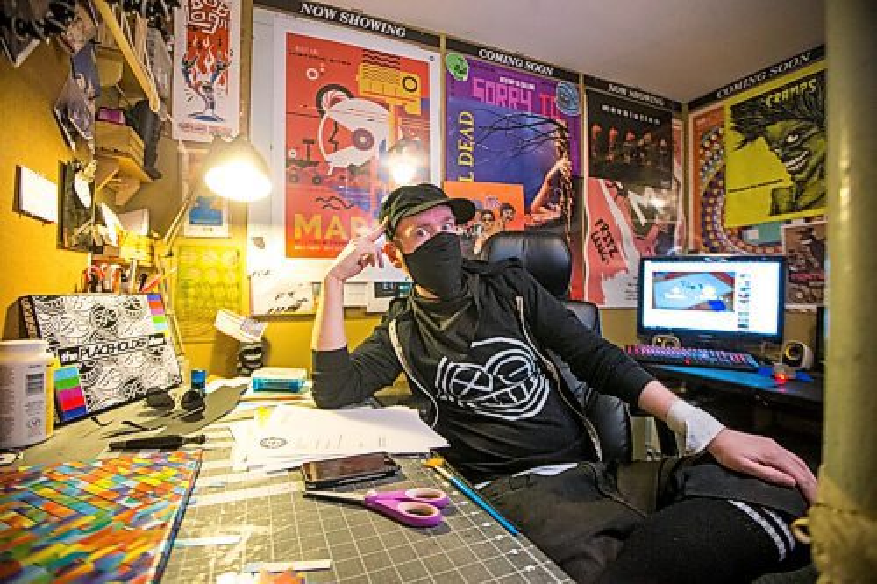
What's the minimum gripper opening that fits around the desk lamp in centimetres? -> 18.4 cm
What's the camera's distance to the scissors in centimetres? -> 55.9 cm
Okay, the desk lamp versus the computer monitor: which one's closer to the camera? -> the desk lamp
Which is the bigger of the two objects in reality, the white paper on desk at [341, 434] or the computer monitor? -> the computer monitor
